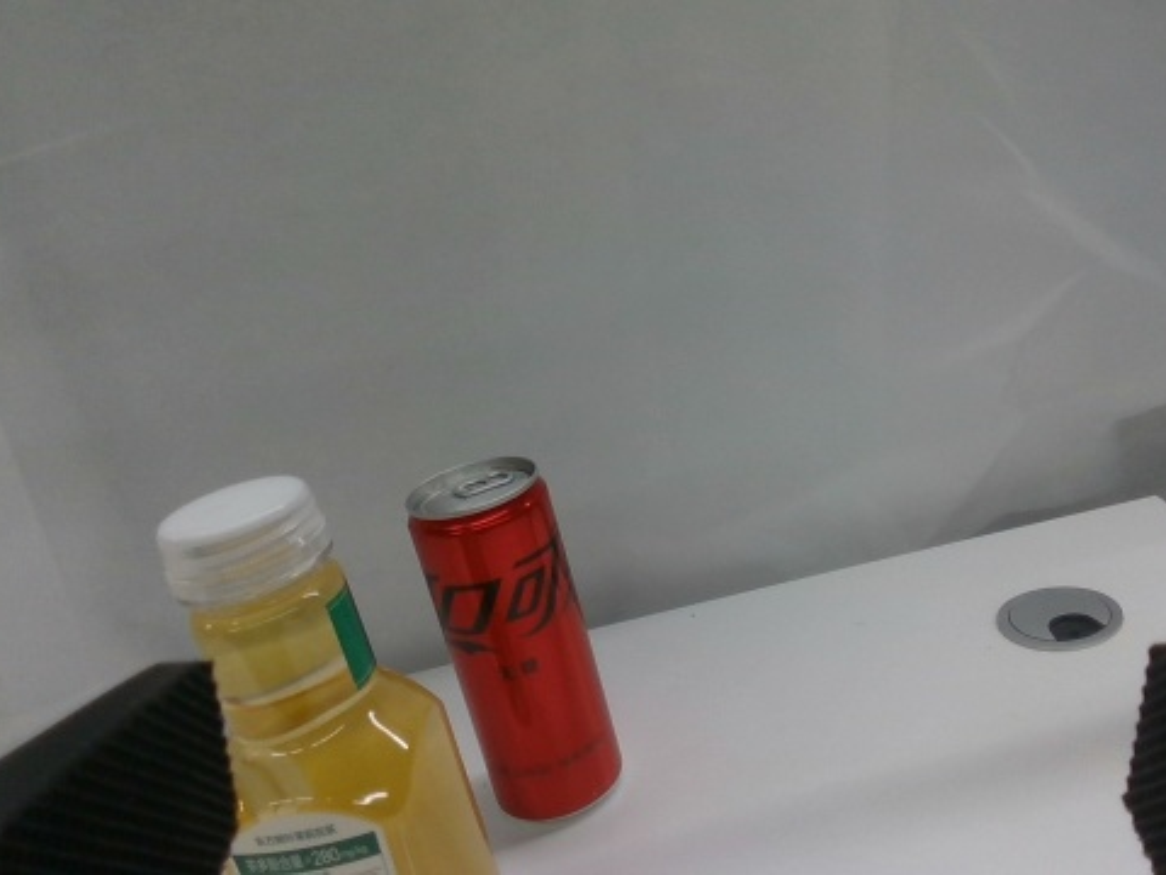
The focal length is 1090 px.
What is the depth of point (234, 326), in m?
0.57
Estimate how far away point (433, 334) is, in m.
0.58
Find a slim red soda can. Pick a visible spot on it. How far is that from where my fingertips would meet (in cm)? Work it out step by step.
Where the fingertips would meet: pixel (700, 740), depth: about 11.9 cm
Slim red soda can: pixel (518, 638), depth: about 43.0 cm
Ahead = object depth - fingertip depth = 43.0 - 11.9 = 31.1 cm
Right of the fingertips: about -5.2 cm
Down from the fingertips: about 4.4 cm
Total distance = sqrt(ahead^2 + right^2 + down^2) = sqrt(31.1^2 + (-5.2)^2 + 4.4^2) = 31.8 cm
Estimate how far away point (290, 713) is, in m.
0.28
